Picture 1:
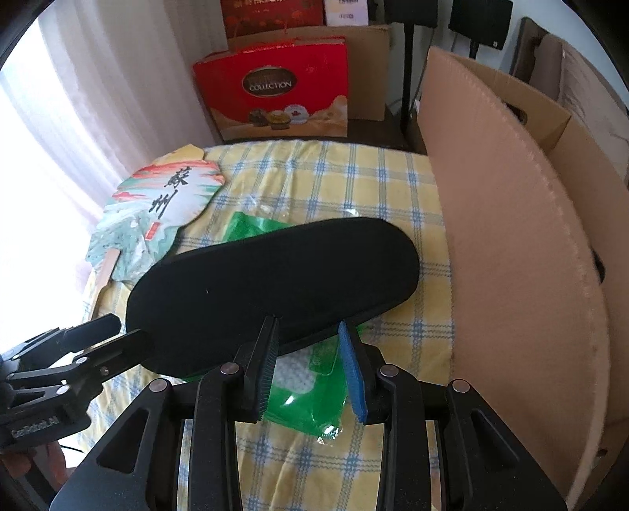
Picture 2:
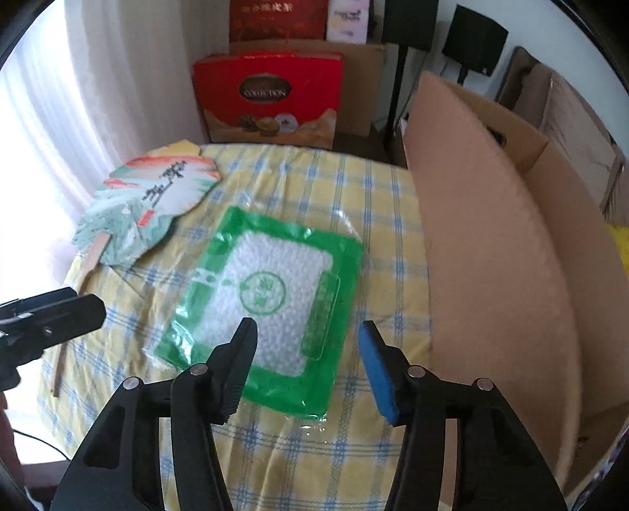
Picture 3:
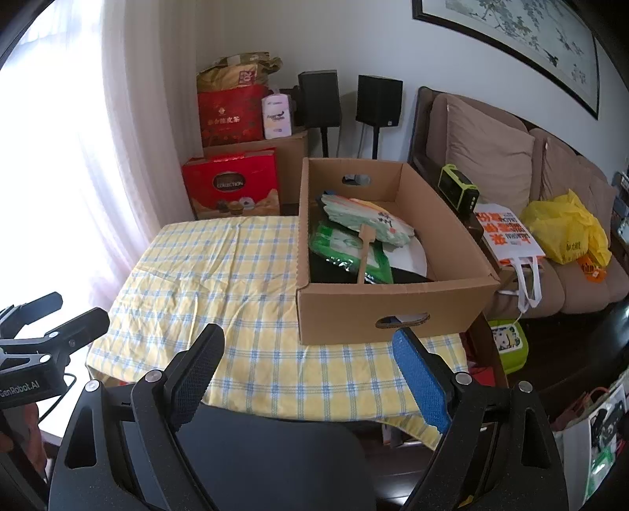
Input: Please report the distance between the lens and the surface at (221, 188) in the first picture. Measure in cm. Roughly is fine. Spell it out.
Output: twenty-two centimetres
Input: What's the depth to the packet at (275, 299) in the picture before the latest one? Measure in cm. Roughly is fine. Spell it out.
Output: sixteen centimetres
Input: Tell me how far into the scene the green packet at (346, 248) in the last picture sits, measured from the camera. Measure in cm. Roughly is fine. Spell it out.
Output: thirty-four centimetres
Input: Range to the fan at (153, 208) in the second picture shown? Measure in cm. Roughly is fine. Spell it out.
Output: twenty centimetres
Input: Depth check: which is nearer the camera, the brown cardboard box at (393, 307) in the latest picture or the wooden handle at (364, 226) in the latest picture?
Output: the brown cardboard box
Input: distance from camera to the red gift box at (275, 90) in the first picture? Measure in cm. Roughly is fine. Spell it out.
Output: forty-two centimetres
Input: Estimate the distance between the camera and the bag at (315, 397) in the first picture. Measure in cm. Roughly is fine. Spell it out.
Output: thirteen centimetres
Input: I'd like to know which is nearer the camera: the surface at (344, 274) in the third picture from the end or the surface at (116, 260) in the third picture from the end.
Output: the surface at (344, 274) in the third picture from the end
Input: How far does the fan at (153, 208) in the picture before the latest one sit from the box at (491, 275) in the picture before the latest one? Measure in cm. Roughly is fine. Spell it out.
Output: twenty-eight centimetres
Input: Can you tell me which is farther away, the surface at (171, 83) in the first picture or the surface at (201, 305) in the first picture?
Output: the surface at (171, 83) in the first picture
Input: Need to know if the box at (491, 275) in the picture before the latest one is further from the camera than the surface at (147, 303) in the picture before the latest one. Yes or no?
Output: no
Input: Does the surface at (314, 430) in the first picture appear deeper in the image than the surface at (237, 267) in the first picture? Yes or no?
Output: no
